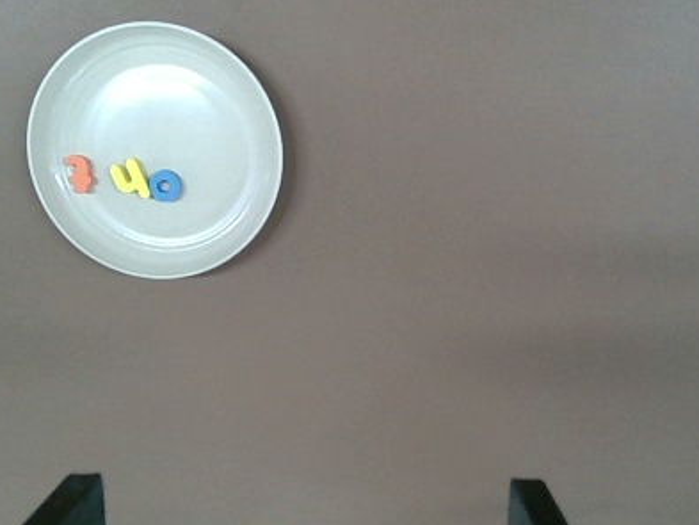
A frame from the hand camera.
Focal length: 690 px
What's the fingertip-to-target distance if the target is the beige plate near (176, 80)? 17.3 in
